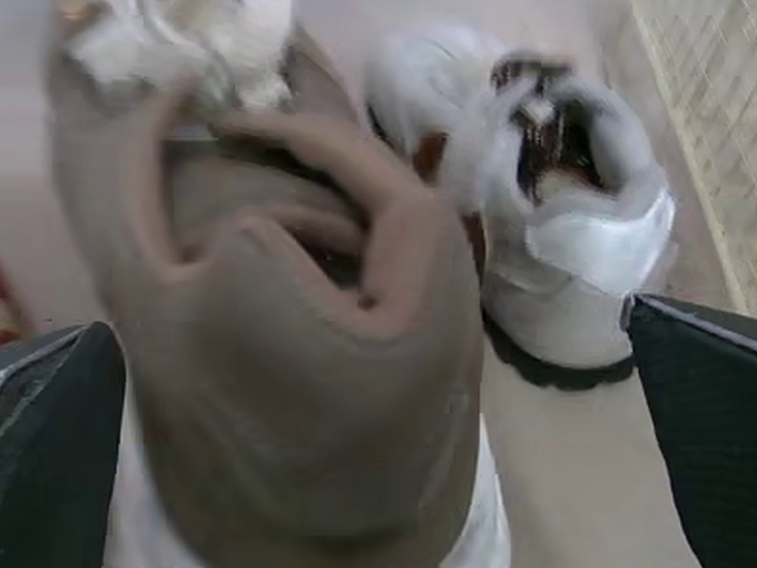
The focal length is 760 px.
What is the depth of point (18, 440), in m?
0.066
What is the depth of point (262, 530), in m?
0.106
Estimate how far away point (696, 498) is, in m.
0.084
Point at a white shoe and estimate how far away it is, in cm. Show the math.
Location: (578, 238)
Endpoints: (476, 225), (644, 134)
Span in the image = √((644 - 476)² + (225 - 134)²) = 191 px
Real span ≈ 4.7 cm
Depth = focal length · real span / span in the image = 760 · 4.7 / 191 = 18.7 cm
